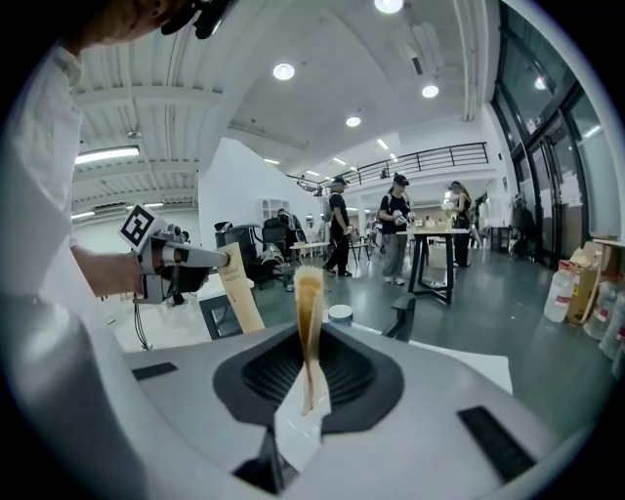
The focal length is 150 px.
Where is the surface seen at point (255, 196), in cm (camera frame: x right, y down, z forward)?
(-162.3, -151.9, 370.1)

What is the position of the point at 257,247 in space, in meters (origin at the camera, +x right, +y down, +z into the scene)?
(-1.129, -0.097, 2.763)

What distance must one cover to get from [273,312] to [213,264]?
152.8 centimetres

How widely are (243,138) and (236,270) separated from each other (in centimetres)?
853.1

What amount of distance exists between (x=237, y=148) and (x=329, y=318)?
461.5 centimetres

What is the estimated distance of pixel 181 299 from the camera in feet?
7.19

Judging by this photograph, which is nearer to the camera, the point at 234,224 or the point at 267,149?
the point at 234,224

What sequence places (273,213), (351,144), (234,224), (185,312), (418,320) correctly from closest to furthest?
(418,320) < (185,312) < (234,224) < (273,213) < (351,144)

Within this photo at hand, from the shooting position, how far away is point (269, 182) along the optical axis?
405.3 cm

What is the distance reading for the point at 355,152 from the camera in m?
7.09

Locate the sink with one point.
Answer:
(479, 364)

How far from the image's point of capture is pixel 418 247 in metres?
1.41

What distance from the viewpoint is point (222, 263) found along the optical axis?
0.23 meters

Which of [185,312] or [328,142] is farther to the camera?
[328,142]

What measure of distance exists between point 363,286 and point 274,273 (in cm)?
154.9

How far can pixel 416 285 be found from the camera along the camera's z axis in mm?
1758

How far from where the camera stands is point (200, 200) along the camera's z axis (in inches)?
90.26

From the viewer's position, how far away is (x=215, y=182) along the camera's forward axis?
270.8cm
